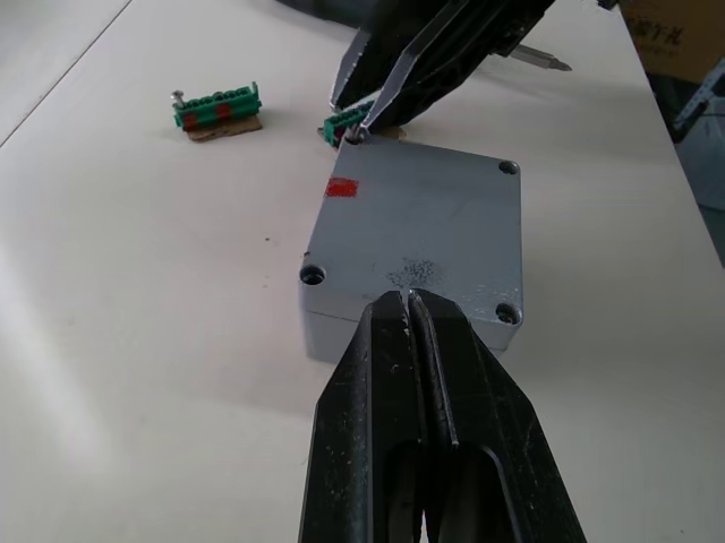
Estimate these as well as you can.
What depth would a depth sensor at the camera report for the lid at pixel x=418, y=238 (inches)? Tell me briefly. About 6.1in from the camera.
Am I right that the spot at x=259, y=401 is closer to the camera than the spot at x=670, y=178, or not? yes
How far does the camera sit from the spot at x=688, y=196 (inches)? Answer in a sentence. It's roughly 10.4in from the lens.
How do the spot at x=144, y=436 and the spot at x=647, y=115 compare, which is closer to the camera? Answer in a sentence. The closer one is the spot at x=144, y=436.
In three-dimensional space, how far apart are the lid at pixel x=418, y=238 and the spot at x=259, y=401 (inches)? Tell me briefly. About 3.5in apart.
